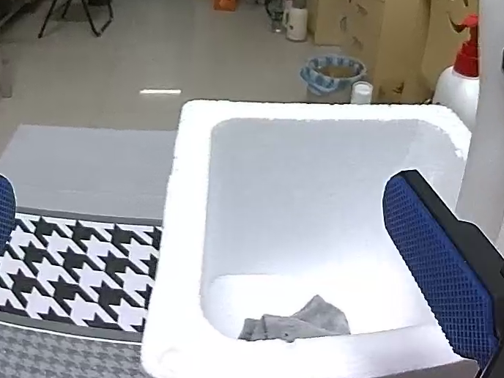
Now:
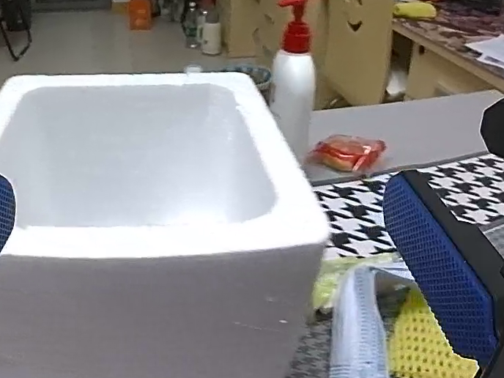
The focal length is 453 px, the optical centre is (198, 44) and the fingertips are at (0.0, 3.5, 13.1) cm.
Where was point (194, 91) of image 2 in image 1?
[399, 127]
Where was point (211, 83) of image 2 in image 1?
[419, 119]
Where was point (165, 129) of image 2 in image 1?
[357, 167]
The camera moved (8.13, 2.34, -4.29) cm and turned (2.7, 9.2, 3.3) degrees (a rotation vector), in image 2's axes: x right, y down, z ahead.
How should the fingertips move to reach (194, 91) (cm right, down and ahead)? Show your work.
In image 1: (399, 127)
Lens distortion: too large to triangulate
Depth by eye: about 31.5 cm
Right of the camera = (x - centre x) * depth / focal length = (194 - 198) * 31.5 / 453 = -0.3 cm
Down from the camera = (y - centre y) * depth / focal length = (91 - 44) * 31.5 / 453 = 3.3 cm
From the fingertips = (right, down, depth) - fingertips = (-0.3, 3.3, 31.5) - (0.0, 3.5, 13.1) = (-0.3, -0.2, 18.4) cm
Between the fingers? no
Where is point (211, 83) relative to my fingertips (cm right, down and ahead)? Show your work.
In image 1: (419, 119)
Lens distortion: too large to triangulate
Depth by eye: about 31.5 cm
Right of the camera = (x - centre x) * depth / focal length = (211 - 198) * 31.5 / 453 = 0.9 cm
Down from the camera = (y - centre y) * depth / focal length = (83 - 44) * 31.5 / 453 = 2.7 cm
From the fingertips = (right, down, depth) - fingertips = (0.9, 2.7, 31.5) - (0.0, 3.5, 13.1) = (0.9, -0.8, 18.4) cm
Between the fingers? no
